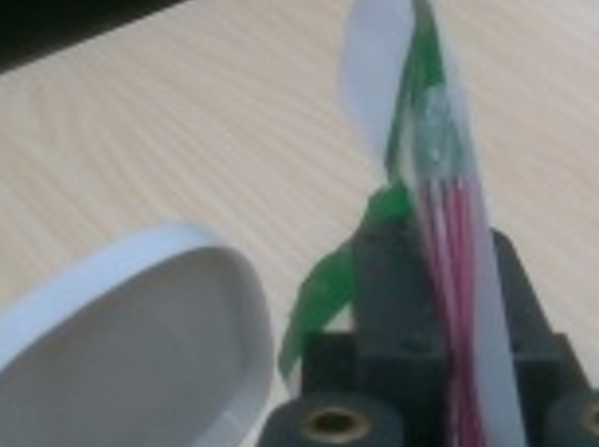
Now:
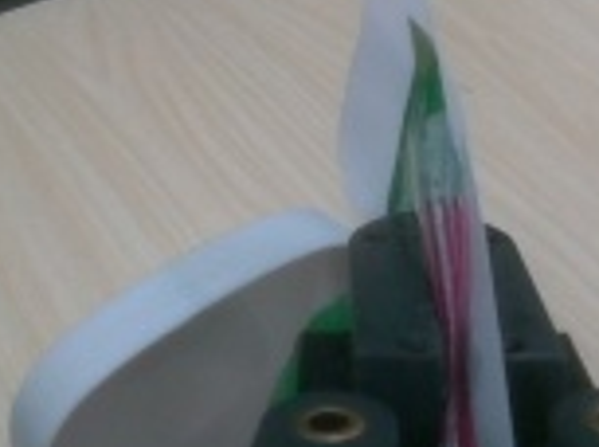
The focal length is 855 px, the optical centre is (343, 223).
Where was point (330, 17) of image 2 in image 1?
[259, 73]
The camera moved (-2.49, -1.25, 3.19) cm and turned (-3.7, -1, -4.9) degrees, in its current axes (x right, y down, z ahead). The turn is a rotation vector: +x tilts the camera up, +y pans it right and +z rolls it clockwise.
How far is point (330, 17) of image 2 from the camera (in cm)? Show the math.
Same point in image 1: (259, 73)
Lens distortion: small
Corrected for the turn = (259, 73) rotated by (3.7, 1, 4.9) degrees = (289, 10)
Shift in x = 289 - 330 = -41 px
Pixels from centre = 289 - 343 = -54 px
Depth = (focal length * move right - pixels from centre * move ahead) / shift = (855 * (-2.49) - (-54) * 3.19) / (-41) = (-2128.95 - (-172.26)) / (-41) = -1956.69 / (-41) = 47.7 cm
